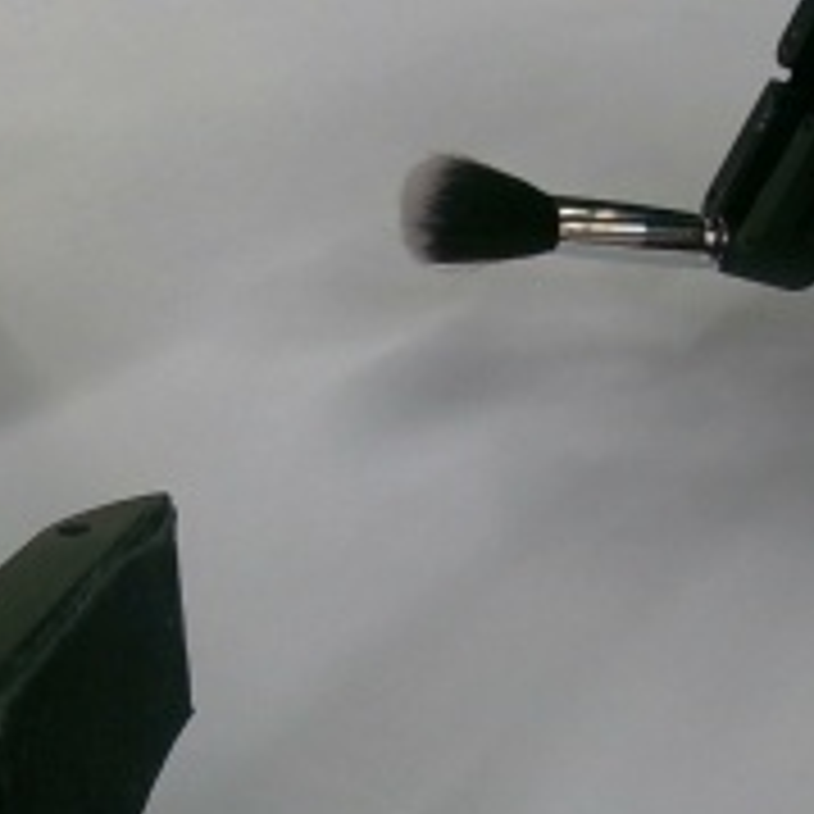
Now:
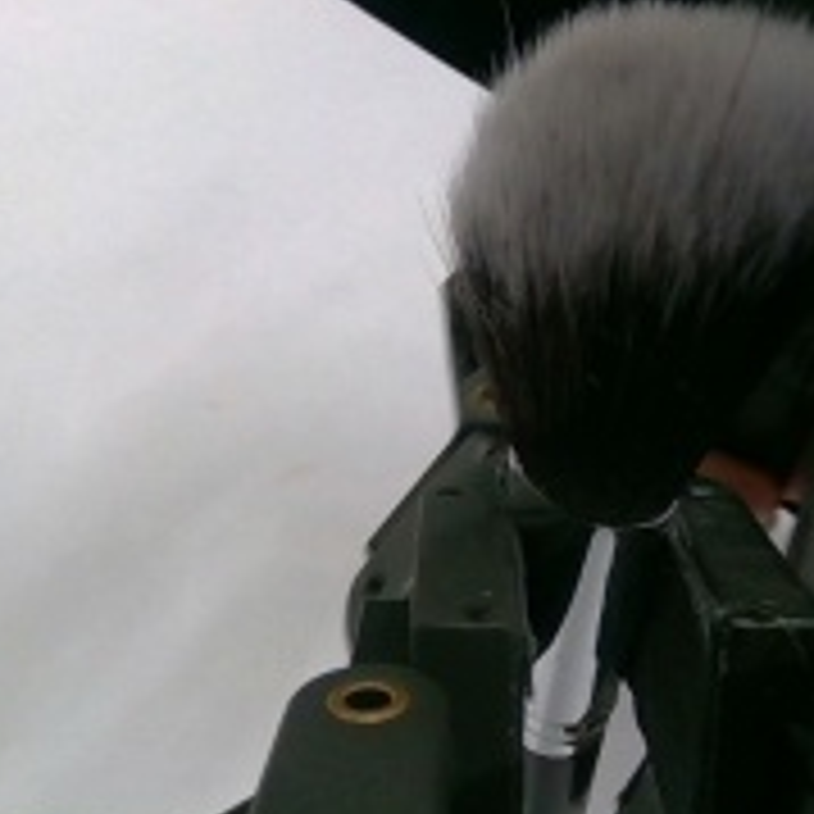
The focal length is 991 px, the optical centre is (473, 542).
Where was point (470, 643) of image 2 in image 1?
moved
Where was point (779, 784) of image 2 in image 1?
on the gripper
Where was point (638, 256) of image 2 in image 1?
moved
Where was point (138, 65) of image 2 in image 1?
out of view
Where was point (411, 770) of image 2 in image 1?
on the gripper
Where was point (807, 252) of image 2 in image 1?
moved
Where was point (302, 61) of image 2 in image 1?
out of view
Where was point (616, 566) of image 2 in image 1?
moved
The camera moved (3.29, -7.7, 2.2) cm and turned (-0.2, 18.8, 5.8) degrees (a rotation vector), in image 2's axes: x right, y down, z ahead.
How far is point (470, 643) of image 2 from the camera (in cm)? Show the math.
Match in image 1: it moved, so can't triangulate
Depth ~ 8.3 cm
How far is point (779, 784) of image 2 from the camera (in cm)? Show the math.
Match in image 1: it moves with the camera, so can't triangulate
Depth ~ 8.2 cm
